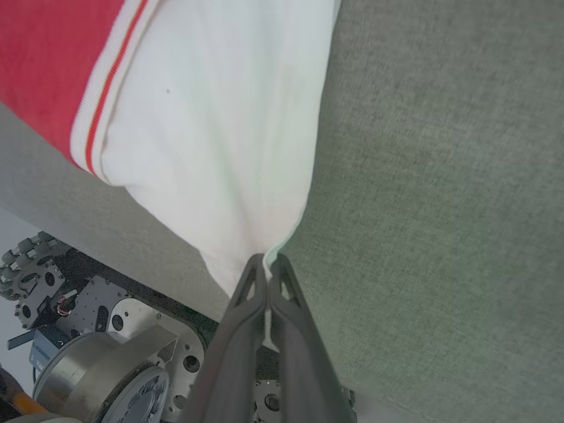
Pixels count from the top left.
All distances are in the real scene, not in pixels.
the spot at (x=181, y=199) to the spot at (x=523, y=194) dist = 0.132 meters
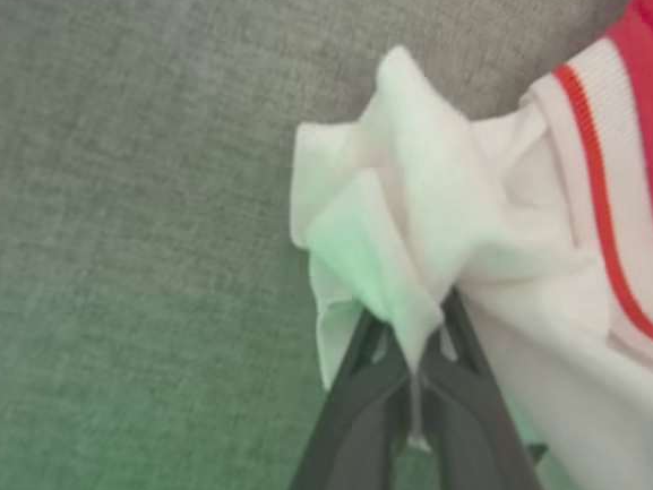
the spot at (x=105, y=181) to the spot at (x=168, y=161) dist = 0.010 meters
